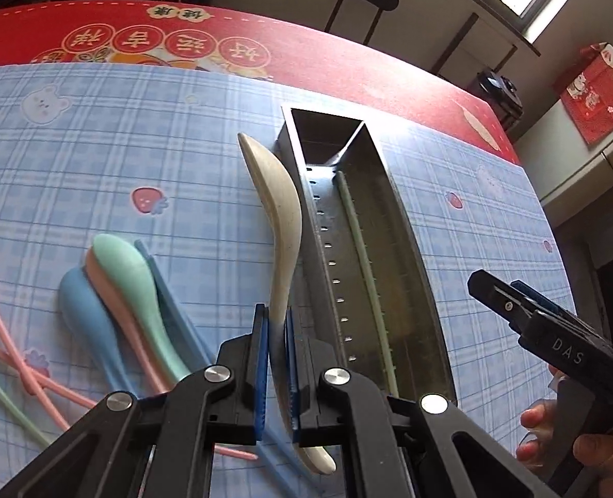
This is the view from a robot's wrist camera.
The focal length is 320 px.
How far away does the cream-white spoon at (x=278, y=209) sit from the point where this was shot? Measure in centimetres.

11.6

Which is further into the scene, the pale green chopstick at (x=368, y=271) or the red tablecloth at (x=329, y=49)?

red tablecloth

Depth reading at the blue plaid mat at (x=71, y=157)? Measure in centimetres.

20.7

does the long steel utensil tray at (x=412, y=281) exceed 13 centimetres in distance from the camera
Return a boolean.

true

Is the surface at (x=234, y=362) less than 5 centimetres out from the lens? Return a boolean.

false

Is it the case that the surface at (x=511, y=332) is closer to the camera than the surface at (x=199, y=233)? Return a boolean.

false

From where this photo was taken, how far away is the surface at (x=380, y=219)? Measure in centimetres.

29.0

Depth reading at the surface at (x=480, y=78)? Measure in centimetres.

107.7

